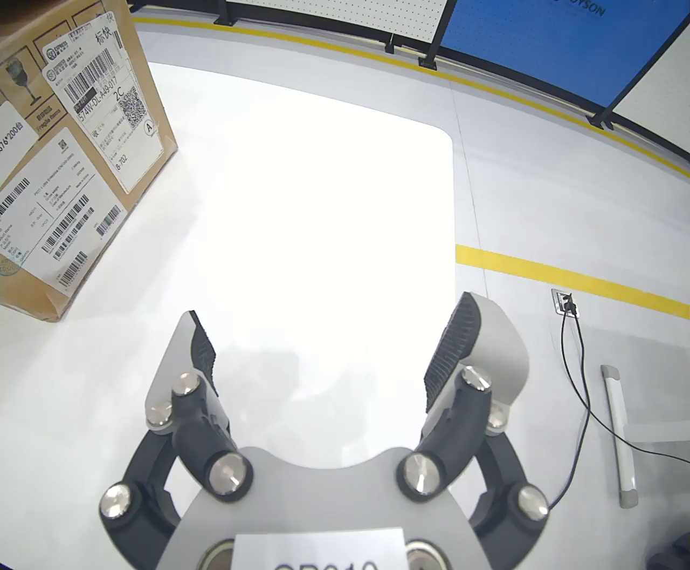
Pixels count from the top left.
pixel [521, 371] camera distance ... 7.5 cm
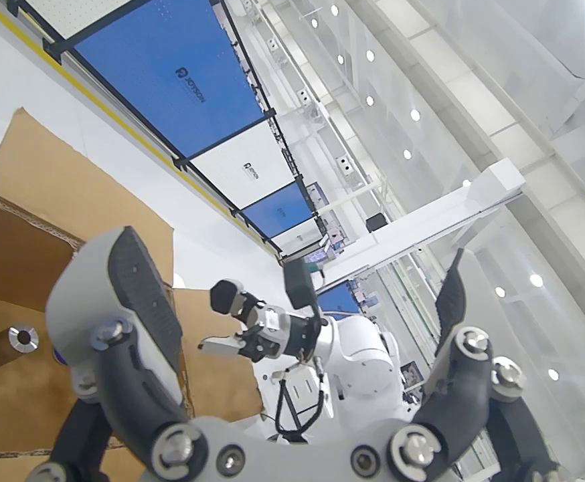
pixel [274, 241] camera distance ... 590.5 cm
